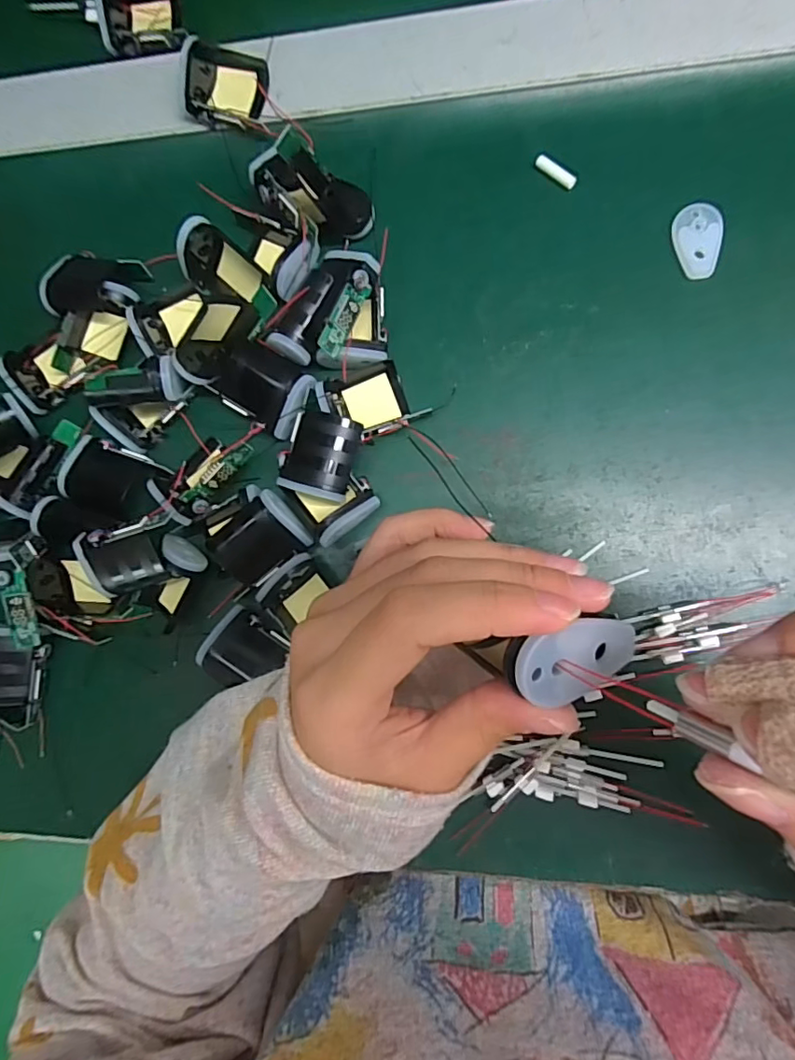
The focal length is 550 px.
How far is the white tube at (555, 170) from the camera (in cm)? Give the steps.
Edges: (535, 158), (575, 187)
Real span ≈ 2.5 cm
Span in the image = √((575 - 535)² + (187 - 158)²) = 49 px
Depth = focal length · real span / span in the image = 550 · 2.5 / 49 = 28.1 cm
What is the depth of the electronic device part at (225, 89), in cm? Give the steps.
Edges: (214, 45), (214, 128)
Real span ≈ 4.5 cm
Span in the image = 128 - 45 = 83 px
Depth = focal length · real span / span in the image = 550 · 4.5 / 83 = 29.8 cm
